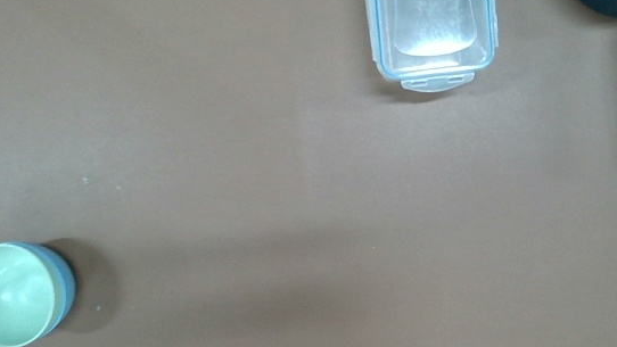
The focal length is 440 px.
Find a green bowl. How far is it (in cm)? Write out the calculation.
Position in the image: (11, 295)
Opposite edges: (27, 244), (27, 344)
Apparent size = 344 - 244 = 100 px
Physical size ≈ 13.5 cm
Distance from the camera = focal length × physical size / apparent size = 440 × 13.5 / 100 = 59.4 cm
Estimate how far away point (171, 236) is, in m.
0.612
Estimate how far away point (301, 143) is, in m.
0.586
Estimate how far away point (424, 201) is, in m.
0.593
